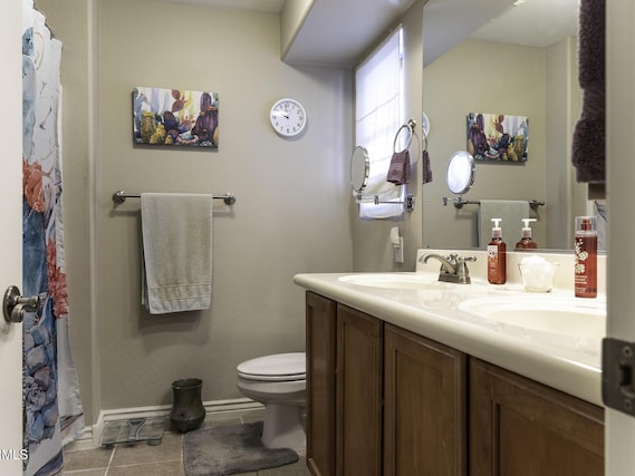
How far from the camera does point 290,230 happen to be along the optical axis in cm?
261

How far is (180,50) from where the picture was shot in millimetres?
2422

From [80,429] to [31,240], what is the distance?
115cm

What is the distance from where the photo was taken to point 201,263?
2369 mm

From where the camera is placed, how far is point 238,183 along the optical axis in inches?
99.2

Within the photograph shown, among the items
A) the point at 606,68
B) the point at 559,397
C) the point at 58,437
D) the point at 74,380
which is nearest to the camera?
the point at 606,68

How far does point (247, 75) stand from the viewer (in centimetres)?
253

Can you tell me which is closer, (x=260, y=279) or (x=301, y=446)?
(x=301, y=446)

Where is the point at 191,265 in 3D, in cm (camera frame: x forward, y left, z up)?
(235, 71, -16)

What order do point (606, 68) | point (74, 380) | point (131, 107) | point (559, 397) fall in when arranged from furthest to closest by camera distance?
1. point (131, 107)
2. point (74, 380)
3. point (559, 397)
4. point (606, 68)

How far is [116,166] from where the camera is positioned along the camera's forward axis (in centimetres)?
232

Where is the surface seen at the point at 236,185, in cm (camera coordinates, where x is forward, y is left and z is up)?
(251, 49, 31)

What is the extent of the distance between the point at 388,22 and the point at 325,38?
1.14 feet

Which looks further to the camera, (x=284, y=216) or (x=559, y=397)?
(x=284, y=216)

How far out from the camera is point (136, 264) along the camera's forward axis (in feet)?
7.71

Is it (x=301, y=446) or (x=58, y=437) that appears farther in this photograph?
(x=301, y=446)

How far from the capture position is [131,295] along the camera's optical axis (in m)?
2.35

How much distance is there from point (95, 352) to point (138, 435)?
481 mm

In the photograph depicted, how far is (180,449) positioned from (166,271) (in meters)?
0.90

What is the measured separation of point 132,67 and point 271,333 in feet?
5.68

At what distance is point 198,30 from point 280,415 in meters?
2.17

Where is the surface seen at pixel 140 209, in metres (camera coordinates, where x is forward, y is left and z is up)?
(2.35, 0.99, 0.16)

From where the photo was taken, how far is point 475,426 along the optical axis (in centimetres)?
74
